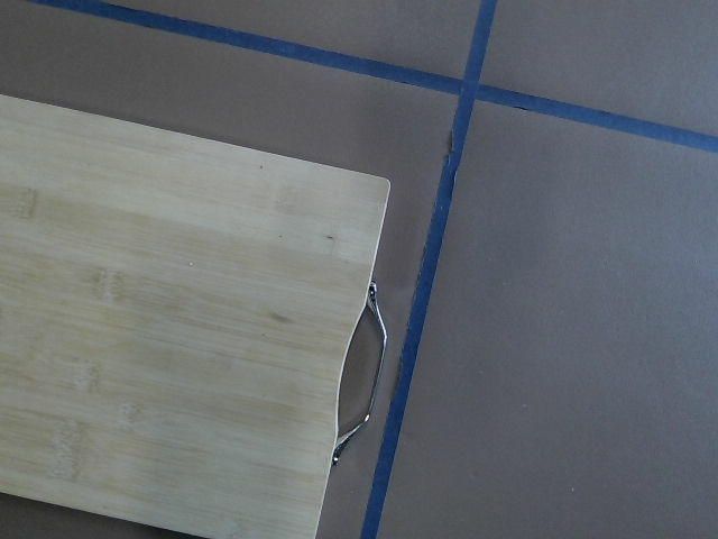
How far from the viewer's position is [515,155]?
33.9 centimetres

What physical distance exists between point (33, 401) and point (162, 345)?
0.287 ft

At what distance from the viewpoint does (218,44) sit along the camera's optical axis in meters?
0.339

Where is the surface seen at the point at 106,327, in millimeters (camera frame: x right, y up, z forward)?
(-158, -37, 323)

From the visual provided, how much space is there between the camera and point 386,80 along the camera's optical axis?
0.339 meters

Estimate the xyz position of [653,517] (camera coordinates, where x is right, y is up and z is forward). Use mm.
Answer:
(189, -161, 334)

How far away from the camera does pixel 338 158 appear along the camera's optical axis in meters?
0.337

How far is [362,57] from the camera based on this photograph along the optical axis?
33.9 cm

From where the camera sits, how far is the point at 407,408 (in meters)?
0.334

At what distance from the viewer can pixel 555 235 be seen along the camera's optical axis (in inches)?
13.30

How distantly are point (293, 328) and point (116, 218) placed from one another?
0.131 metres

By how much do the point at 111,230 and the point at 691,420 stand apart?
390 millimetres

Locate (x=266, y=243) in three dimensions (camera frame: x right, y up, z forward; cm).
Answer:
(-5.9, 1.5, 32.4)

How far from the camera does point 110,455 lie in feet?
1.053

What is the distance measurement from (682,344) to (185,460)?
32.6 centimetres

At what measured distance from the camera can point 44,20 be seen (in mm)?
339

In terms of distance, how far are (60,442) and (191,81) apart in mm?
243

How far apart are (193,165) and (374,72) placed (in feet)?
0.430
